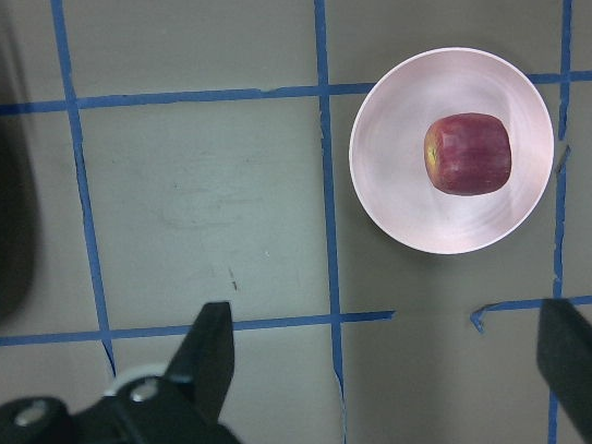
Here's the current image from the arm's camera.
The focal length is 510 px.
### Let's figure out how wide the apple is. Roughly is fine. Answer in a sentence.
From the image, the width of the apple is estimated at 0.08 meters.

